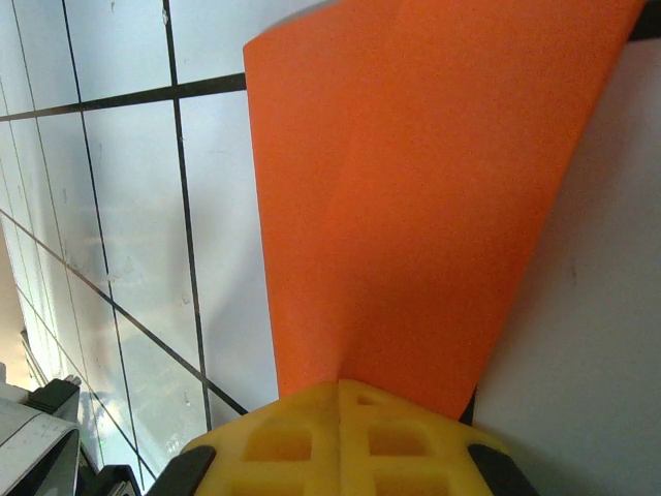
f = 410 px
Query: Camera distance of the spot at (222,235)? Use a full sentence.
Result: From the lens, the spot at (222,235) is about 120mm away.
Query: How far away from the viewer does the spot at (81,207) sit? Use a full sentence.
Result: The spot at (81,207) appears at a camera distance of 224mm.
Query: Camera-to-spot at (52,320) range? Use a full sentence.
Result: Measured from the camera, the spot at (52,320) is 376mm away.
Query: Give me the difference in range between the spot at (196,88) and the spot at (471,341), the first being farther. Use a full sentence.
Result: The range offset of the spot at (196,88) beyond the spot at (471,341) is 47mm.
